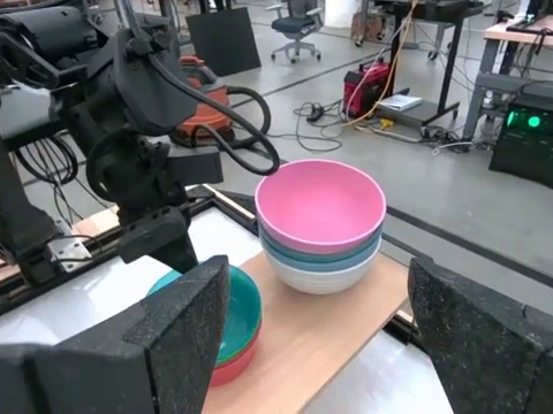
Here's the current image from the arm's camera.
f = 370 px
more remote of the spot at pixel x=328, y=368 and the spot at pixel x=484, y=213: spot at pixel x=484, y=213
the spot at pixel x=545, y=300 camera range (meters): 1.68
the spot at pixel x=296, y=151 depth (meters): 3.16
